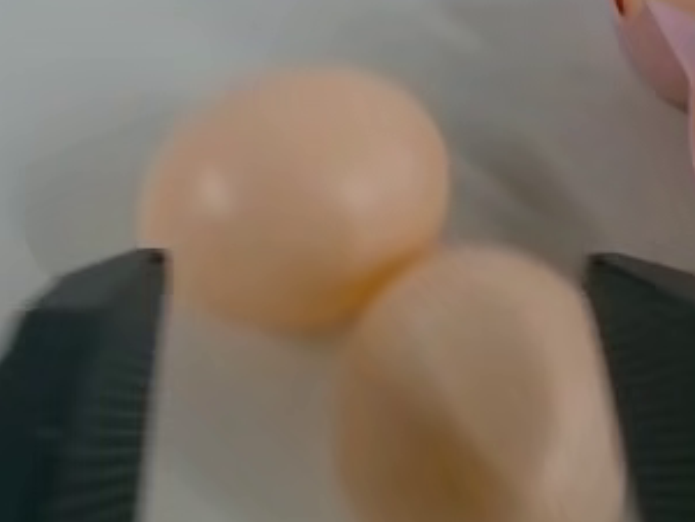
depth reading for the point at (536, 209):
16.2 centimeters
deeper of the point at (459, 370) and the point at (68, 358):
The point at (459, 370)
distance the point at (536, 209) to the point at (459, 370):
5.7 centimeters
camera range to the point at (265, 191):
12.2 centimeters
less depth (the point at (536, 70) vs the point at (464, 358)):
The point at (464, 358)
